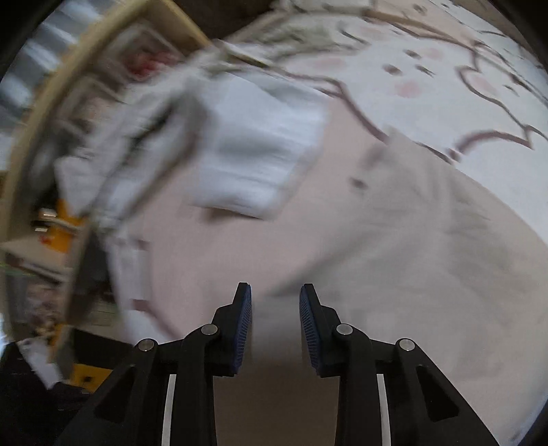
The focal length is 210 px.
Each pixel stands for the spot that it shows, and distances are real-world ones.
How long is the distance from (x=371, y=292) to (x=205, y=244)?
0.479 feet

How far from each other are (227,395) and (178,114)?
0.973ft

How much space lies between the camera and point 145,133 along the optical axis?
232 mm

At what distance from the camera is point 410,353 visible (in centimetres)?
5.5

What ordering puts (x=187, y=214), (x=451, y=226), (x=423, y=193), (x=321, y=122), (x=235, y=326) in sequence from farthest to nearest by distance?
1. (x=187, y=214)
2. (x=321, y=122)
3. (x=423, y=193)
4. (x=451, y=226)
5. (x=235, y=326)

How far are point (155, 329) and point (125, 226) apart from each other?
17.3 cm

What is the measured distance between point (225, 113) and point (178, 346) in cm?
15.7

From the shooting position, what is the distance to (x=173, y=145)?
0.214m

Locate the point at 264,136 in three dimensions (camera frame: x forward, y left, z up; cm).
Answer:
(15.3, 0.9, 7.8)

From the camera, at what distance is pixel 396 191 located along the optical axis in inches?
5.56

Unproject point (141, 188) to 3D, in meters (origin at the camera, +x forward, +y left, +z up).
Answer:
(0.236, 0.180, 0.062)

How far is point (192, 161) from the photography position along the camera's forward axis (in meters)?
0.242

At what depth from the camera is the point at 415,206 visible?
0.422 ft

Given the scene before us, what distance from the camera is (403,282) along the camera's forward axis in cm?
11.5

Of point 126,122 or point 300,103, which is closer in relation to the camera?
point 300,103

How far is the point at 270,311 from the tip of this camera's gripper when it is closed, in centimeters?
2.5

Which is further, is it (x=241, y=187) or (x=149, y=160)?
(x=149, y=160)

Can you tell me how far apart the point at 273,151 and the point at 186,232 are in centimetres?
11.9

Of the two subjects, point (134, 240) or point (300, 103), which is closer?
point (300, 103)

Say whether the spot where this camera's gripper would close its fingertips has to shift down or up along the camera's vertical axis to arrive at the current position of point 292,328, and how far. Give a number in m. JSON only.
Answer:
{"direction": "down", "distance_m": 0.026}

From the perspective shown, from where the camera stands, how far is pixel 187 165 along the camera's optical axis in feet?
0.797

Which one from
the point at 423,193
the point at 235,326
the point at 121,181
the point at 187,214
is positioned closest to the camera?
the point at 235,326

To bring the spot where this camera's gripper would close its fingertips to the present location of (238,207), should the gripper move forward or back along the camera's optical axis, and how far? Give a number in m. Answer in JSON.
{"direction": "forward", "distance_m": 0.041}

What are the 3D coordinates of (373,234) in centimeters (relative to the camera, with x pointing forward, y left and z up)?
(13.5, -6.7, 0.0)

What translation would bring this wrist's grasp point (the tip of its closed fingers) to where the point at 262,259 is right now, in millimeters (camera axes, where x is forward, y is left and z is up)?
(35, 12, 18)

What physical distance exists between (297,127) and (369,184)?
3.20 inches

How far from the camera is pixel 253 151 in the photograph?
0.513 feet
